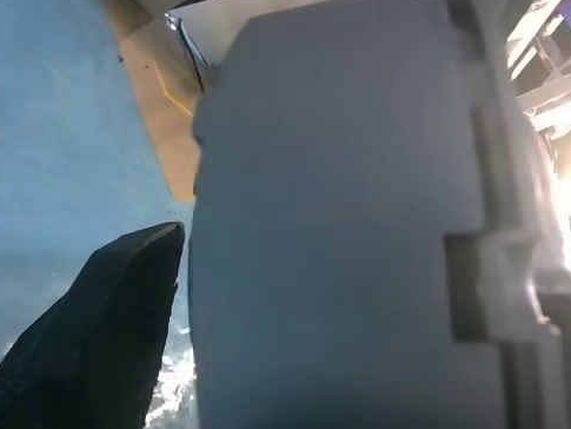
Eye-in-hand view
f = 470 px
depth reading for the spot at x=22, y=354 (centimetres): 6.4
the spot at x=26, y=140 to the spot at x=44, y=335 dist (centimetres): 21.8
measured depth of the spot at x=26, y=140 (centimetres): 24.8
the spot at x=211, y=152 z distance from camera (centimetres): 6.5
point-to-point distance the spot at x=127, y=162–the spot at x=137, y=281 (centimetres): 31.2
d(the spot at x=211, y=152, the spot at x=272, y=205) (centimetres): 1.2
